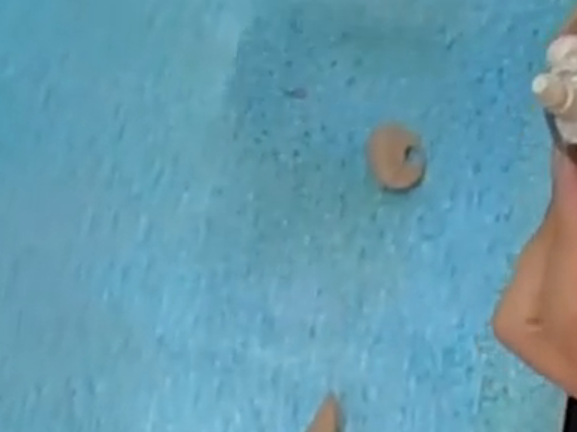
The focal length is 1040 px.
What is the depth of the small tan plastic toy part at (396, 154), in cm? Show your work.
Endpoints: (396, 124), (396, 194)
Actual size ~ 2.4 cm
Size in the image = 194 - 124 = 70 px
Depth = focal length * actual size / size in the image = 1040 * 2.4 / 70 = 35.7 cm
